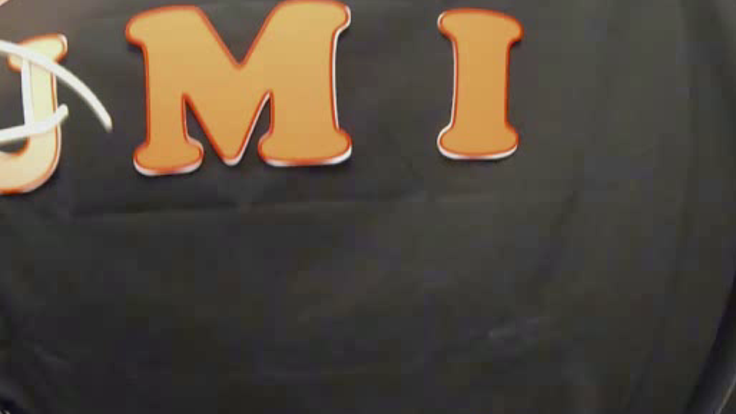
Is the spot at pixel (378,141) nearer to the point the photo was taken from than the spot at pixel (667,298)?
yes

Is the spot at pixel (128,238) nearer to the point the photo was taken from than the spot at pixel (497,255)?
yes

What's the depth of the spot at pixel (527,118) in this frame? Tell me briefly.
Approximately 83.1 cm.

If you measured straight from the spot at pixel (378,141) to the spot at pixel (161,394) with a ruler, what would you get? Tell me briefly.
Estimated: 73.2 cm.

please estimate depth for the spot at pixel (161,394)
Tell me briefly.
Estimated at 81.8 cm.

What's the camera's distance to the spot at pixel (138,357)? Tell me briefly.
Depth: 78.6 cm.

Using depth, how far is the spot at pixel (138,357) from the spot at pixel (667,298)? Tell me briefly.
Straight line: 125.5 cm.

